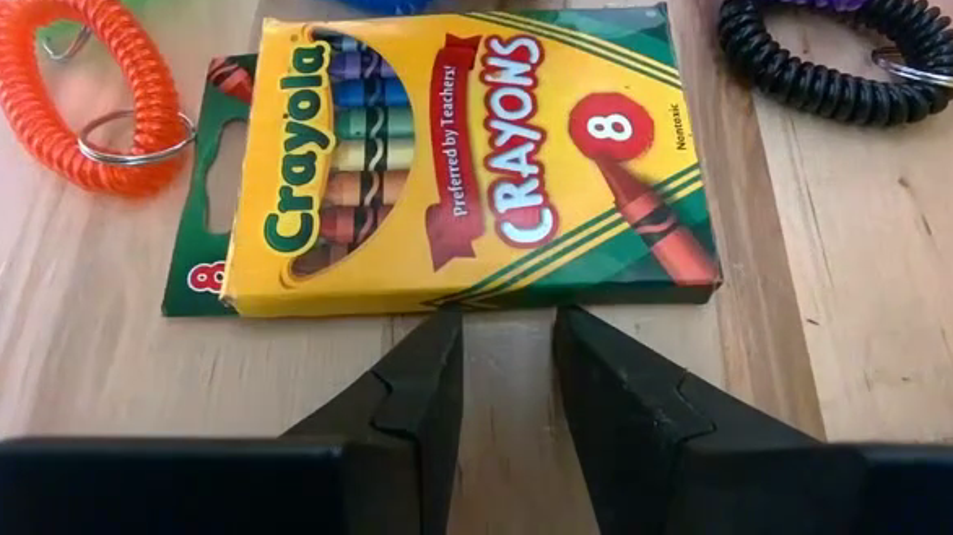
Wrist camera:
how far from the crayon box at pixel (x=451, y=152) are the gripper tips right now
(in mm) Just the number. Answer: 40
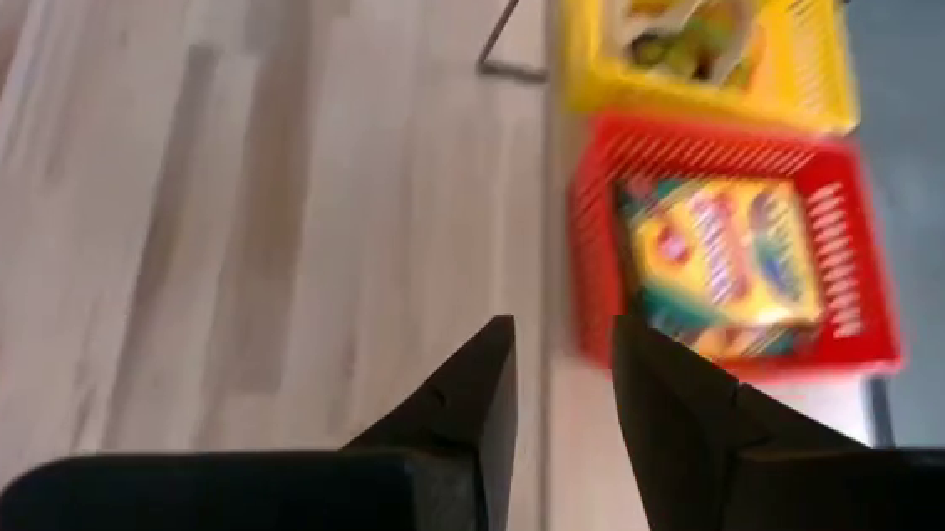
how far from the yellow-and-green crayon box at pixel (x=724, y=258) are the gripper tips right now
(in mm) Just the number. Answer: 158
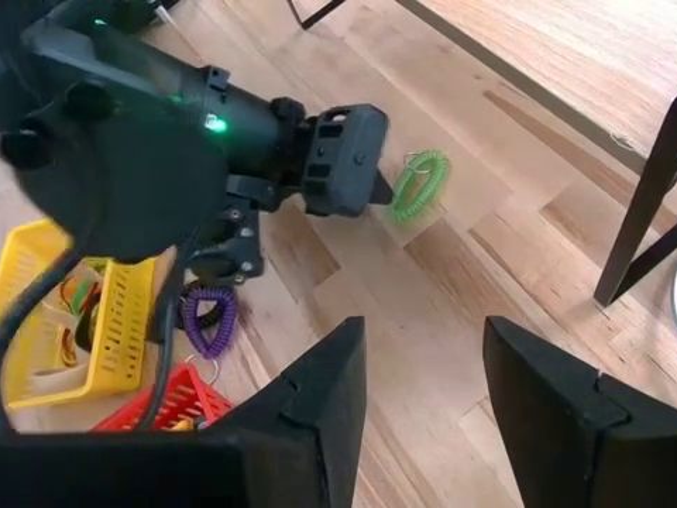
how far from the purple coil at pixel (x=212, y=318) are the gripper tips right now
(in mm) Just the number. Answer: 286
